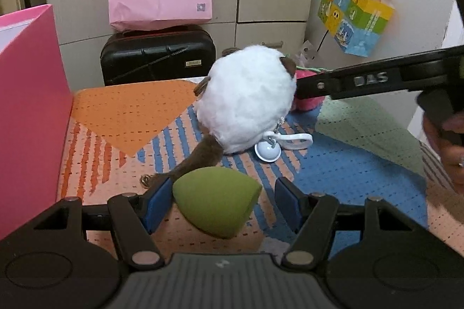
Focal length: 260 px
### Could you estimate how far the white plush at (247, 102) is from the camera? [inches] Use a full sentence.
The white plush at (247, 102) appears at a camera distance of 7.1 inches.

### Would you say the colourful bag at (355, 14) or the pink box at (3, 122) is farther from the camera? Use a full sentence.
Of the colourful bag at (355, 14) and the pink box at (3, 122), the one with the larger depth is the colourful bag.

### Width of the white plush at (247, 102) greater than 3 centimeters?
Yes.

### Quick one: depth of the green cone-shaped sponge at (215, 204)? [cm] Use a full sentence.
The range from the camera to the green cone-shaped sponge at (215, 204) is 13.6 centimeters.

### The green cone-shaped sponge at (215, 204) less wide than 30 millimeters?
No.

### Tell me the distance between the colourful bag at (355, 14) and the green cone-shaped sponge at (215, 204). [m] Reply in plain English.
Straight-line distance, the colourful bag at (355, 14) to the green cone-shaped sponge at (215, 204): 0.740 meters.

